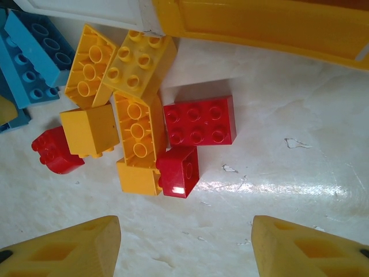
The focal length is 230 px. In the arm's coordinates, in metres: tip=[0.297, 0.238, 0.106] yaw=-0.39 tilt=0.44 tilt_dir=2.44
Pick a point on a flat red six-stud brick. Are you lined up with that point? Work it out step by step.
Flat red six-stud brick: pixel (199, 121)
Where the gripper would land: (235, 150)
Offset right in the picture ≈ -0.023 m
Offset up in the picture ≈ 0.026 m
Picture right, in the arm's axes = (cos(yaw), sin(yaw)) = (cos(-0.39), sin(-0.39)) = (0.925, -0.380)
Picture up, in the arm's axes = (-sin(yaw), cos(yaw)) = (0.380, 0.925)
Move = offset right × picture right + offset up × picture up = -0.023 × (0.925, -0.380) + 0.026 × (0.380, 0.925) = (-0.011, 0.033) m
New position = tip + move = (0.297, 0.238) + (-0.011, 0.033) = (0.286, 0.271) m
Length of the move = √((-0.011)² + 0.033²) = 0.035 m
Lined up (within 0.02 m)? 0.035 ≥ 0.02, so no
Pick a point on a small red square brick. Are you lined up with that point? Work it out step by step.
Small red square brick: pixel (178, 171)
Where the gripper would land: (235, 150)
Offset right in the picture ≈ -0.033 m
Offset up in the picture ≈ -0.009 m
Picture right, in the arm's axes = (cos(yaw), sin(yaw)) = (cos(-0.39), sin(-0.39)) = (0.925, -0.380)
Picture up, in the arm's axes = (-sin(yaw), cos(yaw)) = (0.380, 0.925)
Move = offset right × picture right + offset up × picture up = -0.033 × (0.925, -0.380) + (-0.009) × (0.380, 0.925) = (-0.034, 0.004) m
New position = tip + move = (0.297, 0.238) + (-0.034, 0.004) = (0.263, 0.242) m
Length of the move = √((-0.034)² + 0.004²) = 0.034 m
Lined up (within 0.02 m)? 0.034 ≥ 0.02, so no
